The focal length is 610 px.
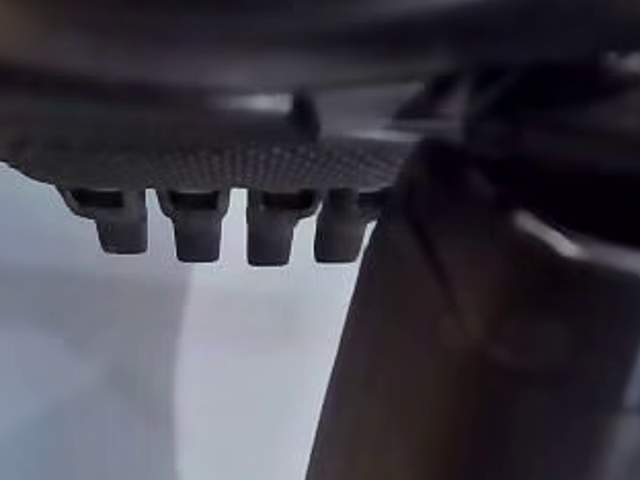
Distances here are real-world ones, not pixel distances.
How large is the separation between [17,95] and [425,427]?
0.150 feet

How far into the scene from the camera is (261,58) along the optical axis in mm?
50

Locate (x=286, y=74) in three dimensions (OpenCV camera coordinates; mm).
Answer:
(-3, -13, 51)

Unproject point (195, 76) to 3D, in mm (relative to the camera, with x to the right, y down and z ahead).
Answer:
(-10, -13, 50)

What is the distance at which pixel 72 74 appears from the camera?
5.0cm

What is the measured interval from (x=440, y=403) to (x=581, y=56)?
0.029 metres

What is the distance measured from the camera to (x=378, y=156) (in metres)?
0.068

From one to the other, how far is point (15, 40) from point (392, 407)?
4.5 centimetres

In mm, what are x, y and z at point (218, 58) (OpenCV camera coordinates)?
(-8, -14, 49)

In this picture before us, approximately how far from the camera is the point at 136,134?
61 mm

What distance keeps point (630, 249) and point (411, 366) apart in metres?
0.019

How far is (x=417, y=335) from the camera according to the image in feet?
0.185

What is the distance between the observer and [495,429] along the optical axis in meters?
0.050

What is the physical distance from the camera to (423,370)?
0.055 metres

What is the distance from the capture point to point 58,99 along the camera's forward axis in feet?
0.174

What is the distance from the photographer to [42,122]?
0.058m

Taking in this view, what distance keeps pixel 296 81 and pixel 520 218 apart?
0.020 m
